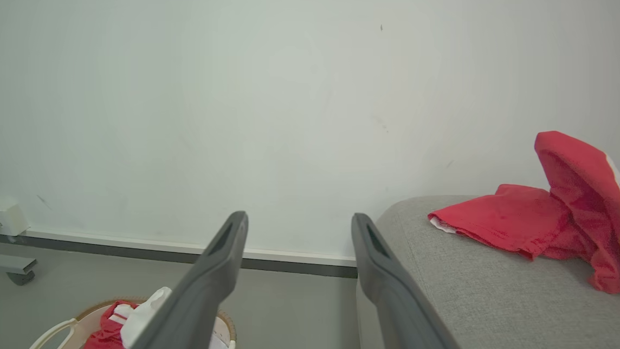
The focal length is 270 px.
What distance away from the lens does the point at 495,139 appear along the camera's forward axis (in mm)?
552

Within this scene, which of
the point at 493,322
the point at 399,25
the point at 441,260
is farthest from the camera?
the point at 399,25

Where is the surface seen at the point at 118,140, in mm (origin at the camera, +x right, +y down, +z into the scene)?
(-459, -81, 618)

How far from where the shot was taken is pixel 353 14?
1.603ft

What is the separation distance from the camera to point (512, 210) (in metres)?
0.317

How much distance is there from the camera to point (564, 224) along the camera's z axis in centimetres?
27.7

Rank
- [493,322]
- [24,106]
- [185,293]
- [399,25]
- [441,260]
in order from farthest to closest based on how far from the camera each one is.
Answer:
[24,106] → [399,25] → [441,260] → [493,322] → [185,293]

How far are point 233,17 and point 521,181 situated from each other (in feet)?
2.232

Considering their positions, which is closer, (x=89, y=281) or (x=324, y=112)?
(x=324, y=112)

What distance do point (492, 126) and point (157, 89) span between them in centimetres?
69.4

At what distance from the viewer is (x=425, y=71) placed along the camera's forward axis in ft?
1.687

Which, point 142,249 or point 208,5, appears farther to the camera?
point 142,249

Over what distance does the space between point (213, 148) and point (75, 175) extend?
1.349ft

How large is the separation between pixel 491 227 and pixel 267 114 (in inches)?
17.46

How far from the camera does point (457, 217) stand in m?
0.352

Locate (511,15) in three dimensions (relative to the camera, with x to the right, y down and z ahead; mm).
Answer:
(344, -272, 467)

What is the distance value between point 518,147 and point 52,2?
38.96 inches

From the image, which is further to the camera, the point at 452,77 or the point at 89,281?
the point at 89,281

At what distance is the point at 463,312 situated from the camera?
248 mm

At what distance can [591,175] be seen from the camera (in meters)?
0.243

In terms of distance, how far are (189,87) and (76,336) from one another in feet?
1.675

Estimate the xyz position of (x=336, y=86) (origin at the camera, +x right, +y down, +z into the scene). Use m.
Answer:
(0.050, -0.172, 0.537)

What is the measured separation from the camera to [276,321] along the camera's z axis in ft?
1.949
